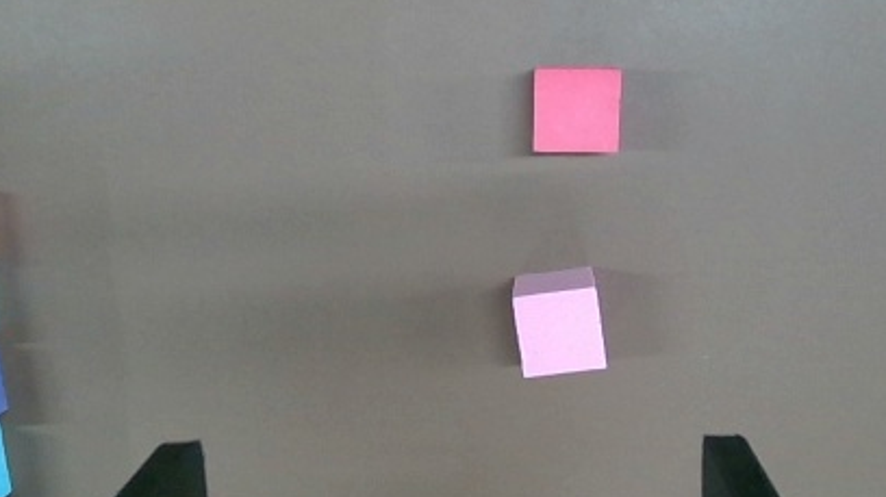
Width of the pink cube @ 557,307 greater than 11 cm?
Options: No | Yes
No
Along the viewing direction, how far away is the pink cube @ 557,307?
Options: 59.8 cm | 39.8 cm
59.8 cm
